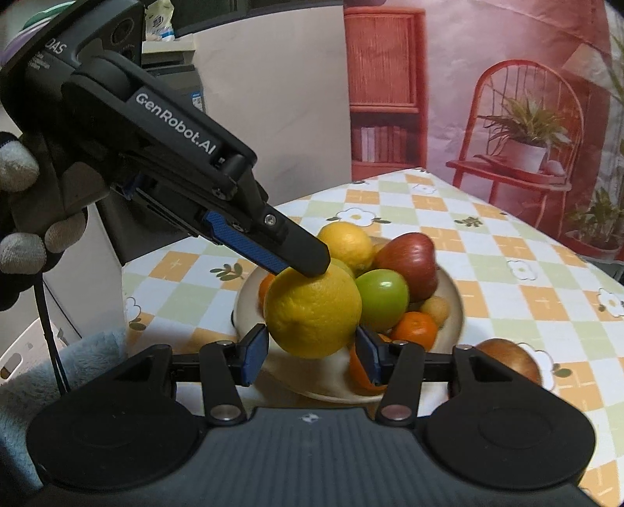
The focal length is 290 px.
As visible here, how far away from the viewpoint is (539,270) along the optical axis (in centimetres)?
27.8

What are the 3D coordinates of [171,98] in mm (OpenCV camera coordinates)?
(-44, -50, 75)

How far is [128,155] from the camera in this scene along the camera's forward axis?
3.67 inches

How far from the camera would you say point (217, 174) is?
8.6 cm

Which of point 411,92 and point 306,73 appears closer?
point 411,92

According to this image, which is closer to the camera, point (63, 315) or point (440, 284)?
point (440, 284)

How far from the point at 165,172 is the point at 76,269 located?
0.870 metres

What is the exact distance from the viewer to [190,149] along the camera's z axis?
8.0cm

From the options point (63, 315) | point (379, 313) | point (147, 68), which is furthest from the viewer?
point (147, 68)

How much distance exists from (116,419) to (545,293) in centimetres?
36.6

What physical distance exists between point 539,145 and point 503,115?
151mm

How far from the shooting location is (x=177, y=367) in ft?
0.269

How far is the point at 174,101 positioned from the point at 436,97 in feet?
2.467

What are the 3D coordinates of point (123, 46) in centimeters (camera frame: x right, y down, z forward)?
(-10.3, -11.6, 10.2)

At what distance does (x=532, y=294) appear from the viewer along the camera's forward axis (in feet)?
0.816

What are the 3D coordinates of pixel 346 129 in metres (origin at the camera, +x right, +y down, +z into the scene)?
(0.135, -0.479, 1.016)

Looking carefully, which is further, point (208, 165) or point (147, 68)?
point (147, 68)

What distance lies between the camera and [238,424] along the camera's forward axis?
54 mm

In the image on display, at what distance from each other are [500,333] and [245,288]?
236mm

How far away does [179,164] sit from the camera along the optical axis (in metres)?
0.084

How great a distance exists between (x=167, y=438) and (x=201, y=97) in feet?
4.207

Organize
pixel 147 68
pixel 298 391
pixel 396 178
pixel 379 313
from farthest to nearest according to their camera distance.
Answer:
pixel 147 68
pixel 396 178
pixel 379 313
pixel 298 391

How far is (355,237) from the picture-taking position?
0.852 ft
